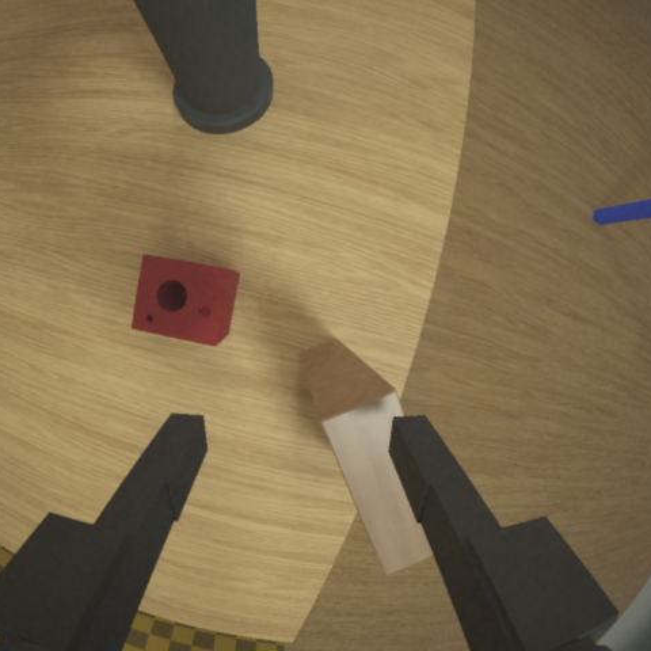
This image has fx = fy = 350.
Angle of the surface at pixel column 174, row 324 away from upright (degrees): 90
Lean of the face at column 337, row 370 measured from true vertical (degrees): 0
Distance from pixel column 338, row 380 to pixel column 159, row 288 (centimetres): 13
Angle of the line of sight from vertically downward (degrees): 10
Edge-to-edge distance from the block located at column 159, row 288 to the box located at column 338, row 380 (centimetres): 6
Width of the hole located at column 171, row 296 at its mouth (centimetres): 2
